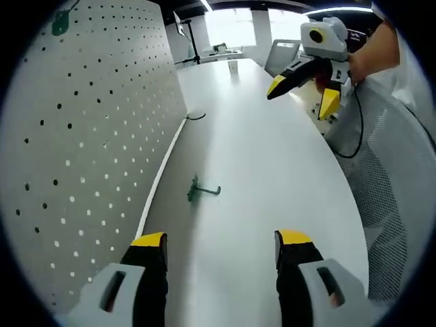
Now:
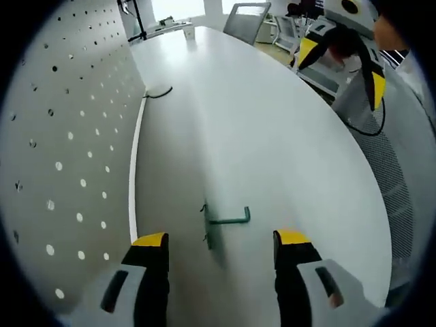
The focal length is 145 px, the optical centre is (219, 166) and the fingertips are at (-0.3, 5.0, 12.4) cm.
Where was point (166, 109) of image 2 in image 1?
[196, 129]
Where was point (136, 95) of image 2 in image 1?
[176, 113]
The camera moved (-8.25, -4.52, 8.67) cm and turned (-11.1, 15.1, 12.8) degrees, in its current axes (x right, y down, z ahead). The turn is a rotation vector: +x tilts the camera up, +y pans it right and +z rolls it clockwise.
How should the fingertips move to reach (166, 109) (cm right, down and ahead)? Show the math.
In image 1: (196, 129)
Lens distortion: too large to triangulate
Depth ≈ 21.3 cm
Right of the camera ≈ -8.8 cm
Down from the camera ≈ -9.4 cm
From the fingertips = (right, down, depth) - fingertips = (-8.8, -9.4, 21.3) - (-0.3, 5.0, 12.4) = (-8.5, -14.4, 8.9) cm
Is that point where the fingertips would close? no
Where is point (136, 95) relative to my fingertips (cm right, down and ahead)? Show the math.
In image 1: (176, 113)
Lens distortion: too large to triangulate
Depth ≈ 19.4 cm
Right of the camera ≈ -14.2 cm
Down from the camera ≈ -12.2 cm
From the fingertips = (right, down, depth) - fingertips = (-14.2, -12.2, 19.4) - (-0.3, 5.0, 12.4) = (-13.9, -17.2, 7.0) cm
Is that point where the fingertips would close? no
